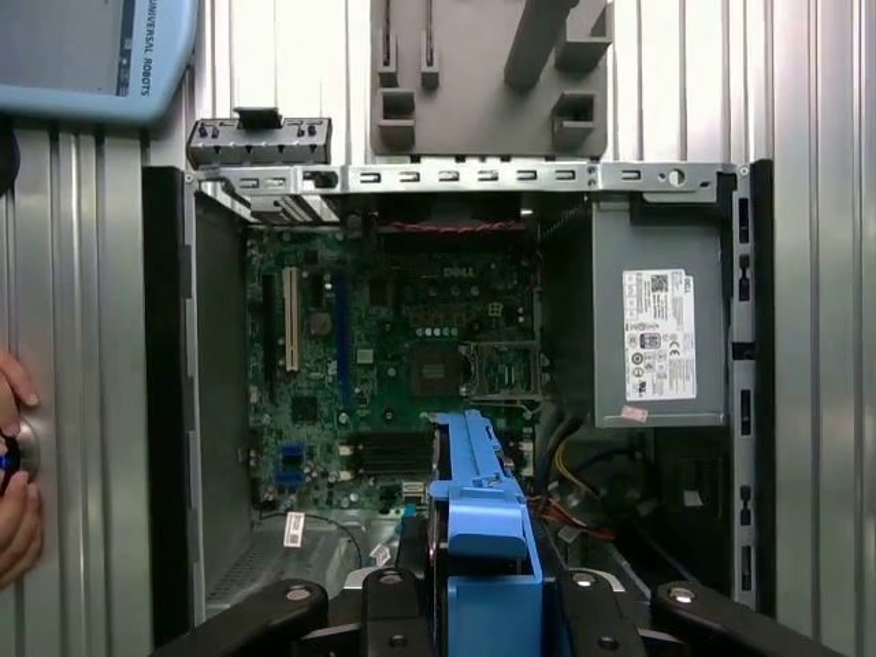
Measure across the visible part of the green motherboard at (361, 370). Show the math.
True size: about 24.3 cm
Edges: (249, 370), (541, 370)
Size in pixels = 541 - 249 = 292 px
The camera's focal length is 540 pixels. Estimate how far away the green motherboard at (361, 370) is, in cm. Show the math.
Distance from the camera = focal length * true size / size in pixels = 540 * 24.3 / 292 = 44.9 cm
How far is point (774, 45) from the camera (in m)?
0.483
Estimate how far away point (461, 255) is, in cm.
45.7
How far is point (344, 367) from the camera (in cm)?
45.4
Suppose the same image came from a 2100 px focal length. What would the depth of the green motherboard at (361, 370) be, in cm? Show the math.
Distance from the camera = focal length * true size / size in pixels = 2100 * 24.3 / 292 = 174.8 cm
